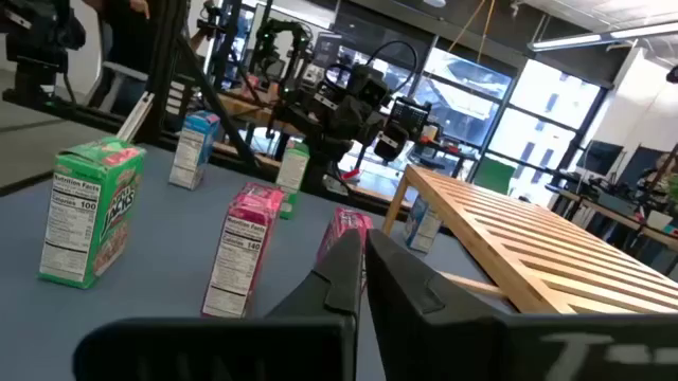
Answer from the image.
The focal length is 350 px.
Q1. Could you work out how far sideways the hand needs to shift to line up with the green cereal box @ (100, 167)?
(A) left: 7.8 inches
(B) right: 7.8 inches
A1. A

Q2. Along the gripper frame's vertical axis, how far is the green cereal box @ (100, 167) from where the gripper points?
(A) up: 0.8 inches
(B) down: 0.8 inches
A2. B

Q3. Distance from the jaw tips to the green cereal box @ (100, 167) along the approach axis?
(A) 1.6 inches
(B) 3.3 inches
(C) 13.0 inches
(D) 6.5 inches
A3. D

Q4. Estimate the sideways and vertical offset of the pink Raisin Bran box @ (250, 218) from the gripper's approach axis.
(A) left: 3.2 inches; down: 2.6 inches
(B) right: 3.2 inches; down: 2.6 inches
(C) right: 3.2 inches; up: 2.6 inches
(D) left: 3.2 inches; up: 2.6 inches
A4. A

